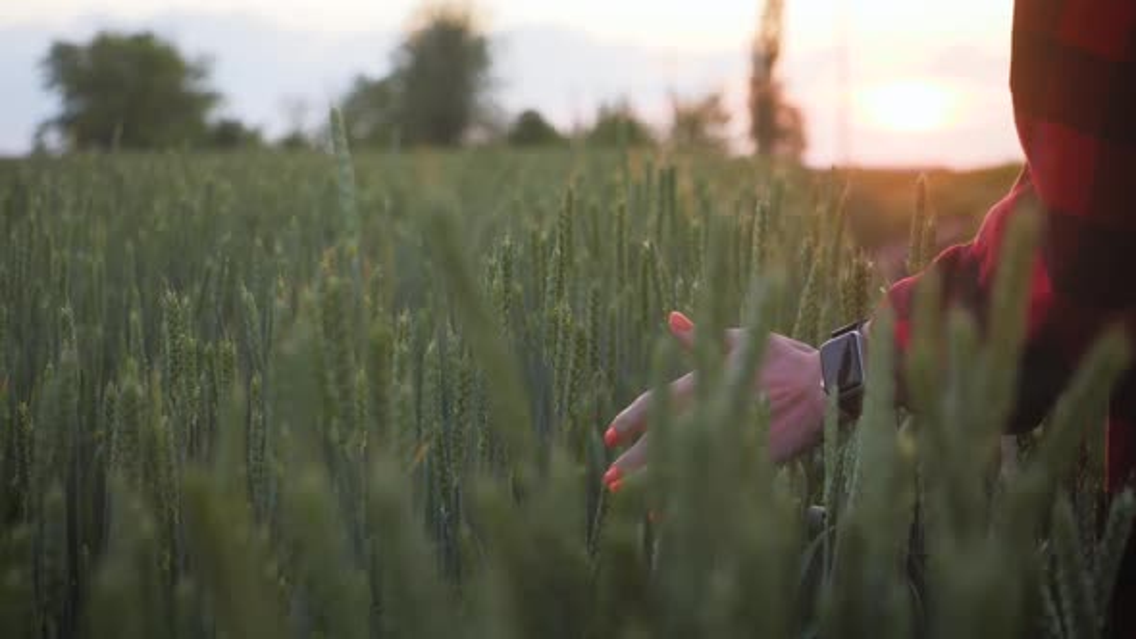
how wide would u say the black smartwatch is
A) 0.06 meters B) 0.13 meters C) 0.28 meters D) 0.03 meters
D
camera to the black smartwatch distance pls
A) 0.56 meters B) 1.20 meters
B
